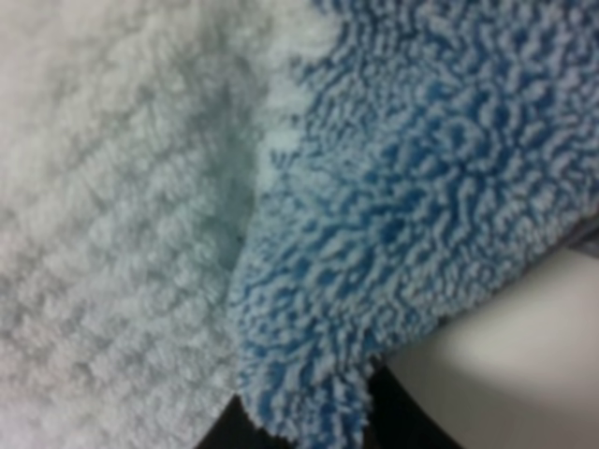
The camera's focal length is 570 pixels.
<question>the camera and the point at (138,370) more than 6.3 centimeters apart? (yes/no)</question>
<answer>yes</answer>
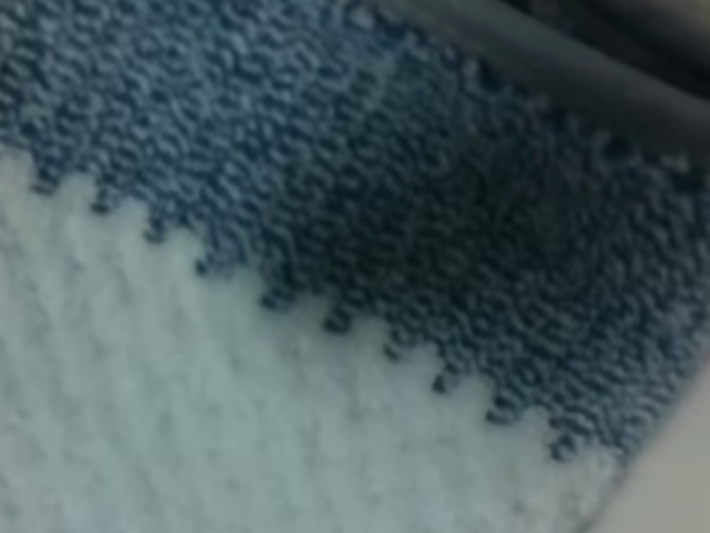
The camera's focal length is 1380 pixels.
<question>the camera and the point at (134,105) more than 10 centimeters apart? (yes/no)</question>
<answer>yes</answer>
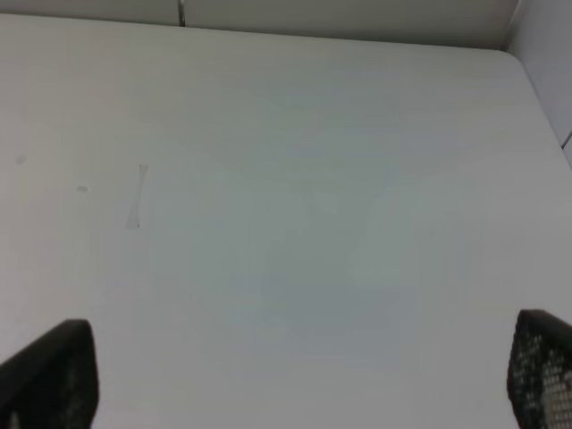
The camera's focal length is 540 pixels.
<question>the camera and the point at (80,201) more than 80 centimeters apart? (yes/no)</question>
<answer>no</answer>
